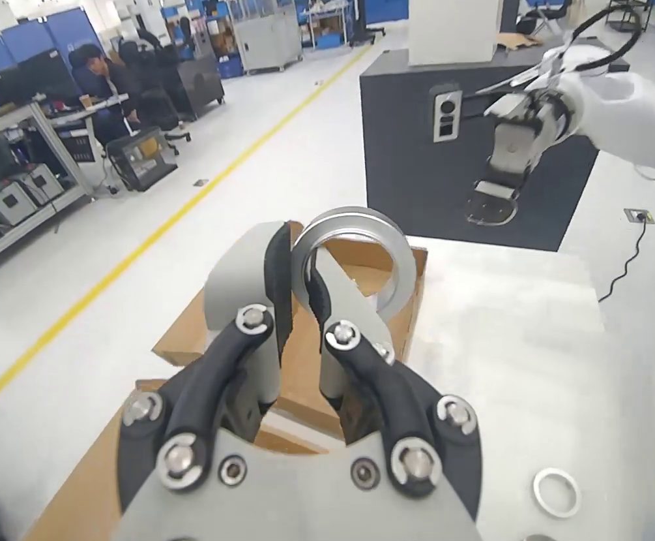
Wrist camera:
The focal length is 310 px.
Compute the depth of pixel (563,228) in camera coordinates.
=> It's about 1.162 m away.
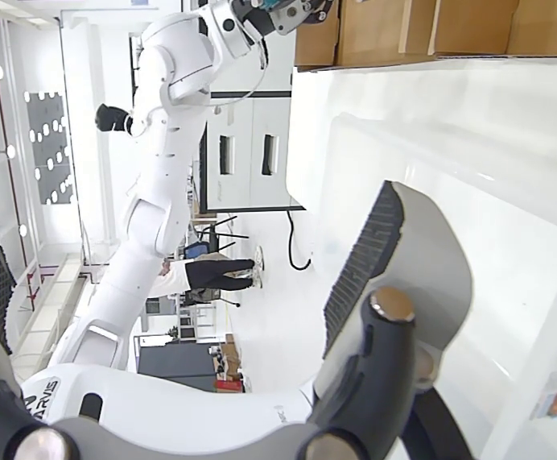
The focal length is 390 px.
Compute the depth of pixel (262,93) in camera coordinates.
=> It's about 1.057 m away.
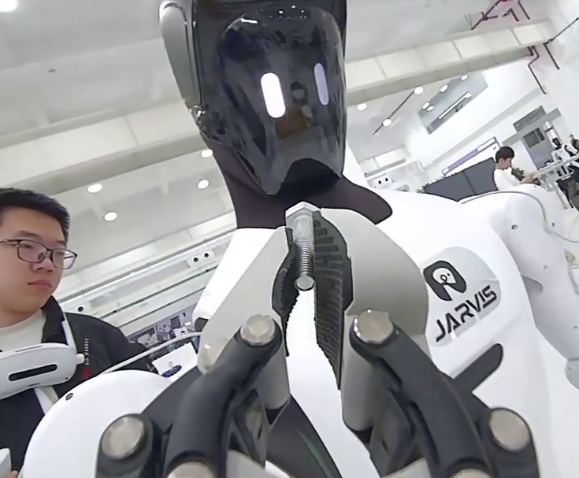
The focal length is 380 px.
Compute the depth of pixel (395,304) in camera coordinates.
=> It's about 0.094 m away.
